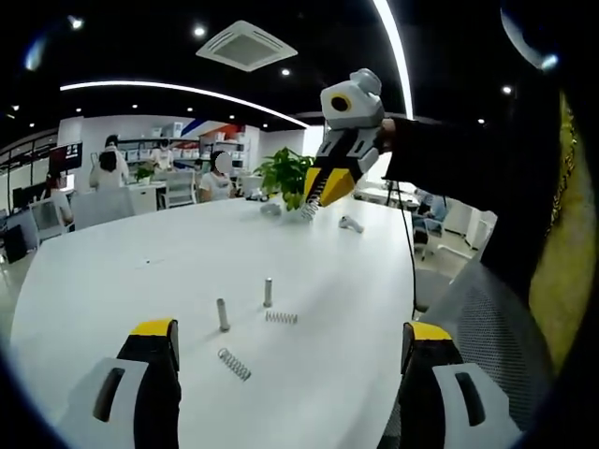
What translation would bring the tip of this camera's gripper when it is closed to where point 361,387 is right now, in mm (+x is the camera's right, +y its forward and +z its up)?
(82, 68, -136)

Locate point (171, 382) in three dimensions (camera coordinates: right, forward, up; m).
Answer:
(-0.048, 0.050, -0.058)

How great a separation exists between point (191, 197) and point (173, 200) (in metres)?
0.301

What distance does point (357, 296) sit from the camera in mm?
385

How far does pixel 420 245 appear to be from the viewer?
9.389 ft

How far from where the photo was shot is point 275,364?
220 millimetres

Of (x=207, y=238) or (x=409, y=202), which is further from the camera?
(x=409, y=202)

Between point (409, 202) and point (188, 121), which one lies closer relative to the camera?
point (409, 202)

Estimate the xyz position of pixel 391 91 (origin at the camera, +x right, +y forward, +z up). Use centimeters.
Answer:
(190.6, 277.0, 277.6)

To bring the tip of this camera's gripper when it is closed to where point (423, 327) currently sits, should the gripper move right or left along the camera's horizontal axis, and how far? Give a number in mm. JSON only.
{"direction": "right", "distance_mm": 67}

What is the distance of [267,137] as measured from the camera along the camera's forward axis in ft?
21.321

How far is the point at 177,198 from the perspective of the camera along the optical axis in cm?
259.4

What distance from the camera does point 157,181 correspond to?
9.116ft

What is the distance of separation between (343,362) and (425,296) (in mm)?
846

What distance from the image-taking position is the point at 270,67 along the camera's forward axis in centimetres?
264.0

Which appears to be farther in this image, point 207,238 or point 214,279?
point 207,238

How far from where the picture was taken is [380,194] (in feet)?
10.664

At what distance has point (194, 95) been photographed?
362.8cm

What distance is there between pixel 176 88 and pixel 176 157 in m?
2.310

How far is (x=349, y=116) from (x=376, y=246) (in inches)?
22.06

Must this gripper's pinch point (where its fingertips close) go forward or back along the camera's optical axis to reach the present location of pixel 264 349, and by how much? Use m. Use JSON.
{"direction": "forward", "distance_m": 0.128}

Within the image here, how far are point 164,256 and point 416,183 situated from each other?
60.3 cm

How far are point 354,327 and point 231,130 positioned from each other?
666.2 centimetres

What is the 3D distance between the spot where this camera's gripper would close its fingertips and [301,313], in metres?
0.228

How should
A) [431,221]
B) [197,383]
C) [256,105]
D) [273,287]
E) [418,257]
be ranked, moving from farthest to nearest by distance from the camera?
[256,105] > [418,257] > [431,221] > [273,287] > [197,383]

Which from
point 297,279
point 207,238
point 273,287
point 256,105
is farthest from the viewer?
point 256,105

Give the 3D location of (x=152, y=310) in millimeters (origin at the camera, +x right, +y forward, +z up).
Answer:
(-252, 267, -136)
